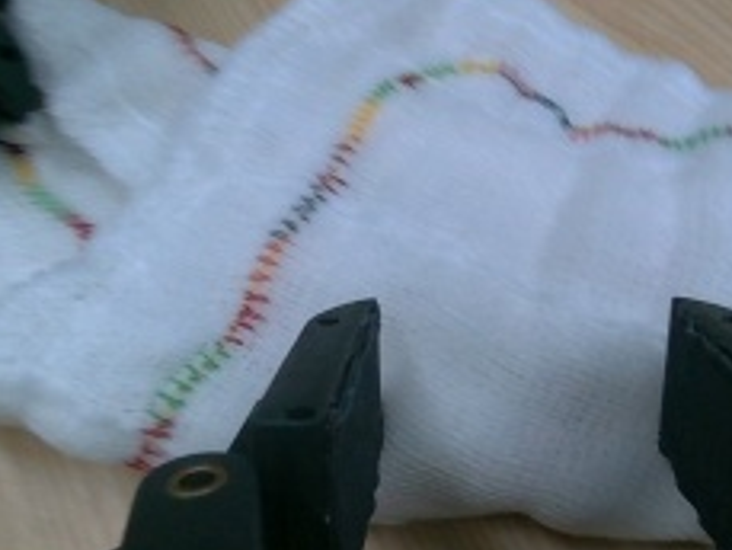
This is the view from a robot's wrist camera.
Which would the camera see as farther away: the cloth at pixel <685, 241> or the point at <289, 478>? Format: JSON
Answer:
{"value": "cloth at pixel <685, 241>"}
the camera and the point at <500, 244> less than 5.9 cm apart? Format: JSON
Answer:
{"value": false}
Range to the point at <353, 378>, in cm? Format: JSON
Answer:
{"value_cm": 8}
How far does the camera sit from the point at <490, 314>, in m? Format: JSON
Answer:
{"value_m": 0.10}
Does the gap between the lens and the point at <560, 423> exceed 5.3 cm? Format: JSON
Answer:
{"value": true}
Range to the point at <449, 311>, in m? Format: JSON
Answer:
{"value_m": 0.10}
